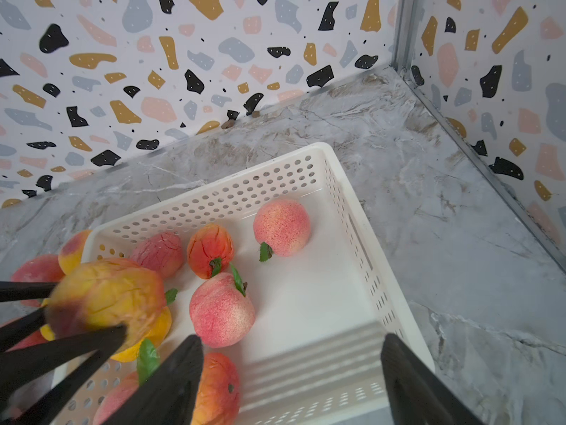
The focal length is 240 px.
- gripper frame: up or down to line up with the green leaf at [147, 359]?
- Down.
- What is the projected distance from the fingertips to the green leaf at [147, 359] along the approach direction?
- Approximately 9.5cm.
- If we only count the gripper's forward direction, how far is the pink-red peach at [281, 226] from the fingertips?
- Approximately 18.3cm.
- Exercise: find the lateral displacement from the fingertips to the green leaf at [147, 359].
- Left 15.3cm.
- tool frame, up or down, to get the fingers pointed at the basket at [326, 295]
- Down.
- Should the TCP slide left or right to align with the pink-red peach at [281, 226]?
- Left.
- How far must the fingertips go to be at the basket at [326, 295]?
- Approximately 20.8cm.
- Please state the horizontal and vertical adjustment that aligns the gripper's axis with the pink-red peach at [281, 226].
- Left 1.4cm; down 5.4cm.
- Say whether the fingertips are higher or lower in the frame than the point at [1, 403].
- Higher.
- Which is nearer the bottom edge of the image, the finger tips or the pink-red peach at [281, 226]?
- The finger tips.
